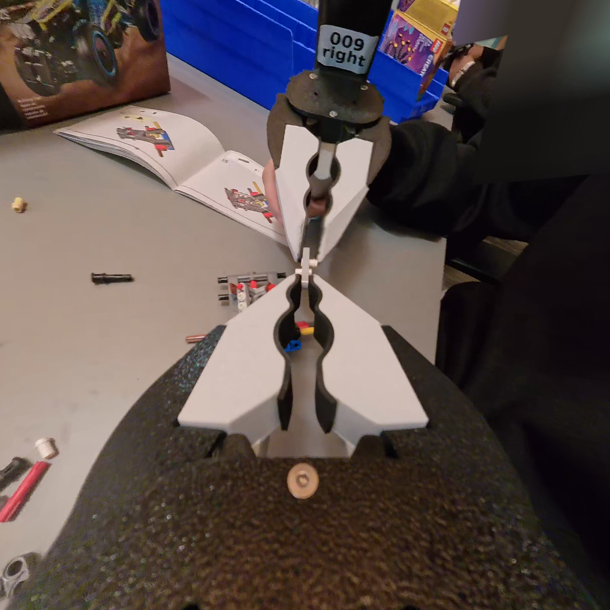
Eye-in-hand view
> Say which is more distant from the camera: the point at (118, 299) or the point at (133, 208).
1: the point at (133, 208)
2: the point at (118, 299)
1
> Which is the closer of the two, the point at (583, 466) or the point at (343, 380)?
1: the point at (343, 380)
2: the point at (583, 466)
1
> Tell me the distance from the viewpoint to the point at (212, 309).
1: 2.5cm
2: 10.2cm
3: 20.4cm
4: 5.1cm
3
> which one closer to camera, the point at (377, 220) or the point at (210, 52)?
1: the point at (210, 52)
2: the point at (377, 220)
2
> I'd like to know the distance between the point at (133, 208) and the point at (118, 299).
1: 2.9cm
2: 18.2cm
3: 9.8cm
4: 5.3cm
3
